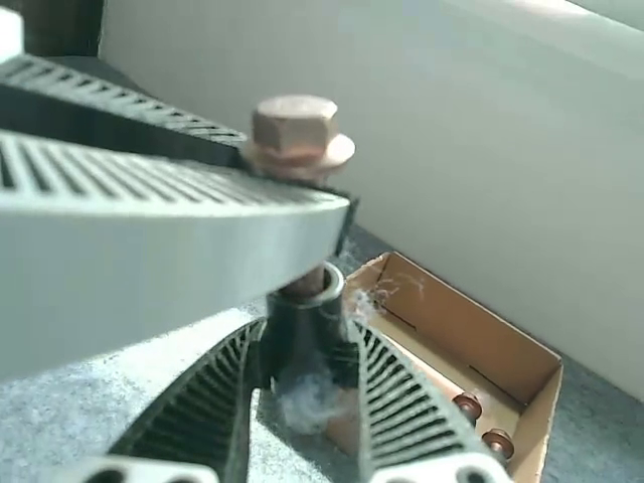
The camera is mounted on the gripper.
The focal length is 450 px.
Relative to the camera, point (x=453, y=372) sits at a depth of 13.9 in.
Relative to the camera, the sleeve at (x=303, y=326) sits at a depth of 3.9 in.
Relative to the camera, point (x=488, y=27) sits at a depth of 15.6 in.
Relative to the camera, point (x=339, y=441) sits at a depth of 10.1 in.
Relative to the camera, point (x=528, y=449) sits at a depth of 10.5 in.
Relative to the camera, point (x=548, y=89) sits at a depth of 15.4 in.
